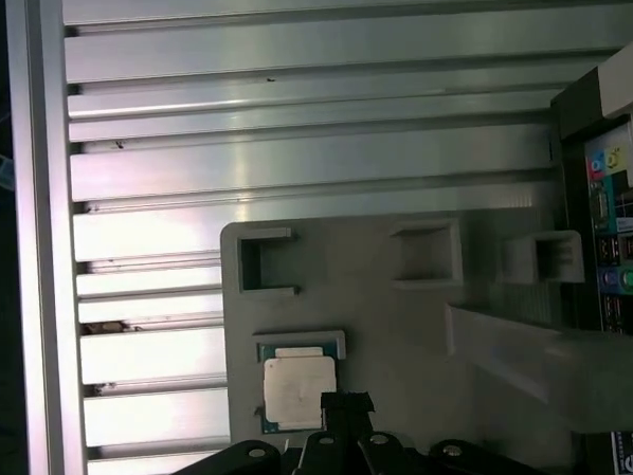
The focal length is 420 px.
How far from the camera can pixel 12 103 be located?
0.917 ft

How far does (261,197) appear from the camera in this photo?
0.277 meters

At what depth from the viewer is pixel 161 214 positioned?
275 millimetres

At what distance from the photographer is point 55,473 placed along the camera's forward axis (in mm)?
262

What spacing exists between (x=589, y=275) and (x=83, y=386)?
0.331 meters

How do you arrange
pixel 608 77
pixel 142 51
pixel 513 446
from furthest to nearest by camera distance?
pixel 142 51
pixel 513 446
pixel 608 77

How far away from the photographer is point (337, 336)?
0.826ft

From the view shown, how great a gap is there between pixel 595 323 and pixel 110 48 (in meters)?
0.361

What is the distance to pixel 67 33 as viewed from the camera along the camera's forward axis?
28.5cm

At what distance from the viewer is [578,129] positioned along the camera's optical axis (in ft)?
0.804

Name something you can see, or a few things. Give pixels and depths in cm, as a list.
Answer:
- ribbed aluminium table (301, 149): 27.9 cm

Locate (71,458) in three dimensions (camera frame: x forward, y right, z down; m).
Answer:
(0.263, -0.157, 0.142)

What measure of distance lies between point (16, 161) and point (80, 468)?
0.204m

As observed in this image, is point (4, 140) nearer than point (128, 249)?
No

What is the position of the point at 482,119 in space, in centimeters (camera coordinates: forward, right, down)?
(28.2, 11.1, -8.0)

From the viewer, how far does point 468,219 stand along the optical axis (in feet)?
0.890

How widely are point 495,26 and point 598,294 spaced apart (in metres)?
0.189

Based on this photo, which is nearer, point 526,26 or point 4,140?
point 526,26
